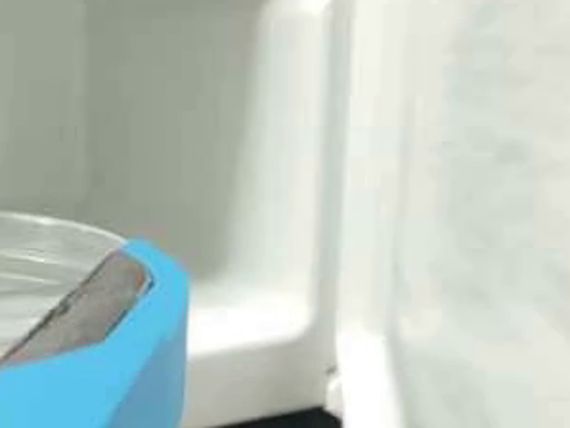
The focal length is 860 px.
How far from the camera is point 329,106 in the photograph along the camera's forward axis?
13.20 inches

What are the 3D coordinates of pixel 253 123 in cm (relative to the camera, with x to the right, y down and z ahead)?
(-1.4, -4.0, 37.8)

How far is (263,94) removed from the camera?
371 millimetres

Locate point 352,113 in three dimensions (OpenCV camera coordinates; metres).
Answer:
(0.025, -0.038, 0.330)

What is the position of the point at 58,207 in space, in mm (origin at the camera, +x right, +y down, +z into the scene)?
(-143, -4, 534)

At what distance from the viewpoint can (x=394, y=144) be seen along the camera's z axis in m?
0.322

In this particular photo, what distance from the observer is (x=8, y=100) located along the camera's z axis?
19.96 inches

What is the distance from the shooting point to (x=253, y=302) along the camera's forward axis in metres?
0.364

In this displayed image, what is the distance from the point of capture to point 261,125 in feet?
1.225

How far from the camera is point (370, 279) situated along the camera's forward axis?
336 millimetres

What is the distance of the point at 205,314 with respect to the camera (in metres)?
0.356

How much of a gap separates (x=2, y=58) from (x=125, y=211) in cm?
12.0

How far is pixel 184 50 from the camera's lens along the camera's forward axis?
42.8 centimetres
